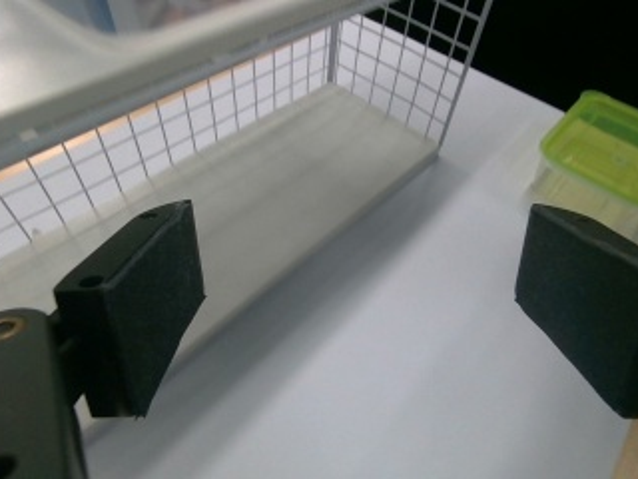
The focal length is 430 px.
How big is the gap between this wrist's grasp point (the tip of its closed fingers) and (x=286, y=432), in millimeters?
206

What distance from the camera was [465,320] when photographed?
326mm

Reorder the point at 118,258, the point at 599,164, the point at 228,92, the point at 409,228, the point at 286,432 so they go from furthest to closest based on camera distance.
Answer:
1. the point at 228,92
2. the point at 599,164
3. the point at 409,228
4. the point at 286,432
5. the point at 118,258

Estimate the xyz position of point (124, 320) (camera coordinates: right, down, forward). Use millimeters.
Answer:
(-33, 14, 75)

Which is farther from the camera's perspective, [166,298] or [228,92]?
[228,92]

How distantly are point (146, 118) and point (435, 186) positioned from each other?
30.5 centimetres

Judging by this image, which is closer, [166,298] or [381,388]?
[166,298]

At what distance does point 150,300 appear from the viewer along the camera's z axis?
0.271 ft

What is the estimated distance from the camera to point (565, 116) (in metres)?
0.419

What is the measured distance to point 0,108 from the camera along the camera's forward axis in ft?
0.437

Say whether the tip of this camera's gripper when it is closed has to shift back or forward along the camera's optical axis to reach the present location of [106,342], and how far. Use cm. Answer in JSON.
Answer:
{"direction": "back", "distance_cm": 3.5}

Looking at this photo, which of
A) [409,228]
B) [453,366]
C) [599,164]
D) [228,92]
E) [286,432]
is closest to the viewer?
[286,432]

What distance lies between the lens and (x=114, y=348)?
0.073m

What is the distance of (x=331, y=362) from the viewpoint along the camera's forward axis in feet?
0.983

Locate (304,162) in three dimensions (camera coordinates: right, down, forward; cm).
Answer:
(-1.4, -7.1, 40.4)

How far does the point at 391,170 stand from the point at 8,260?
0.316 m

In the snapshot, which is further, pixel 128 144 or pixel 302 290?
pixel 128 144

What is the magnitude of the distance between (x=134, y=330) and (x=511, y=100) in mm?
556

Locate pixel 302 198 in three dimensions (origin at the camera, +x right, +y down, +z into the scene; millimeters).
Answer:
(-14, -35, 375)

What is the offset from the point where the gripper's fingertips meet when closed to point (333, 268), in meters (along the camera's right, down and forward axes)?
(0.005, 0.028, 0.242)

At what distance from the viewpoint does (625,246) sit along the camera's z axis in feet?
0.261

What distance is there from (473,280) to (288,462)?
0.652ft

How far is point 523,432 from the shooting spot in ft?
0.909

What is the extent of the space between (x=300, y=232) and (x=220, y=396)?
0.447 ft

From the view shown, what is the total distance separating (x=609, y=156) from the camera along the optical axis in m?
0.429

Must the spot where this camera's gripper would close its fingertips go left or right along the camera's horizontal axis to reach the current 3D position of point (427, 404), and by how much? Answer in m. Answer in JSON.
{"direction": "right", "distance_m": 0.065}

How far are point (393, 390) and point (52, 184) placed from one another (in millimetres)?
334
